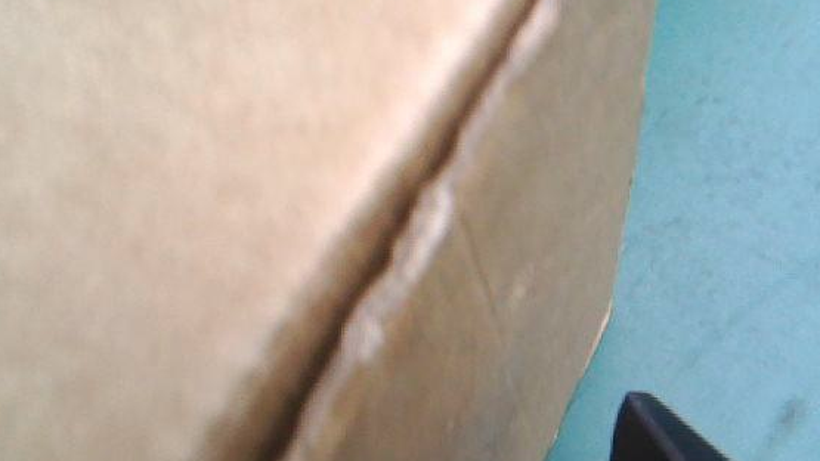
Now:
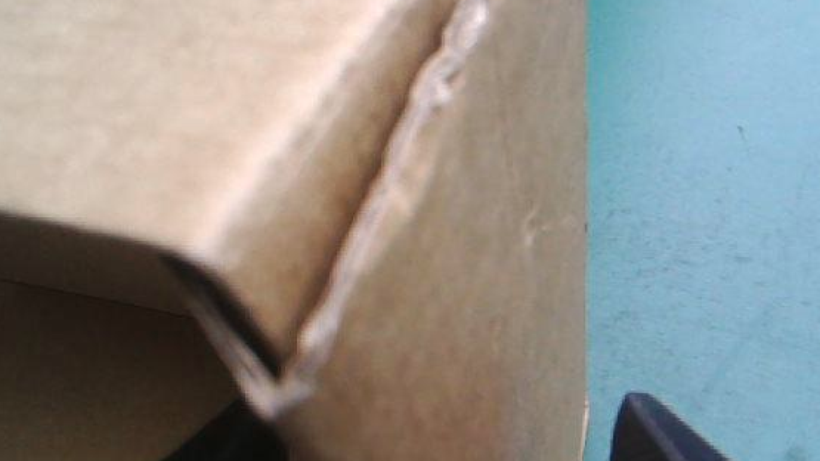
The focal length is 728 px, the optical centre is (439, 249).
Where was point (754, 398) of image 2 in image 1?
[776, 340]
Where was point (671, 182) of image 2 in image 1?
[780, 74]
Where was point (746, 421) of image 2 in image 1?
[759, 362]
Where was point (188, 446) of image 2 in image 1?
on the gripper
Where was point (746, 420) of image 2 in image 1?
[760, 360]
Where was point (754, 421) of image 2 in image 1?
[767, 363]
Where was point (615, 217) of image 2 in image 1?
[702, 106]
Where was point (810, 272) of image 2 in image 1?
out of view
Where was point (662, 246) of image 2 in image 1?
[742, 152]
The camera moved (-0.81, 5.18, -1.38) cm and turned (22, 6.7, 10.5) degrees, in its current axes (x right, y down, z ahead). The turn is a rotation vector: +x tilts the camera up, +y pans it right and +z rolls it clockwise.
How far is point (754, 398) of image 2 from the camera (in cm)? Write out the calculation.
Same point in image 1: (776, 340)
Lens distortion: small
With the camera's turn undone = (776, 340) rotated by (-22, -6.7, -10.5) degrees = (746, 576)
Shift in y = 576 − 398 = 178 px
Pixels from centre = 576 − 249 = 327 px
Depth = (focal length × move down − pixels from centre × move ahead) ÷ shift = (728 × 5.18 − 327 × (-1.38)) ÷ 178 = (3771.04 − (-451.26)) ÷ 178 = 4222.3 ÷ 178 = 23.7 cm
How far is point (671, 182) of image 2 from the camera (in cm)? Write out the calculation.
Same point in image 1: (780, 74)
Lens distortion: small
With the camera's turn undone = (780, 74) rotated by (-22, -6.7, -10.5) degrees = (663, 310)
Shift in y = 310 − 182 = 128 px
Pixels from centre = 310 − 249 = 61 px
Depth = (focal length × move down − pixels from centre × move ahead) ÷ shift = (728 × 5.18 − 61 × (-1.38)) ÷ 128 = (3771.04 − (-84.18)) ÷ 128 = 3855.22 ÷ 128 = 30.1 cm
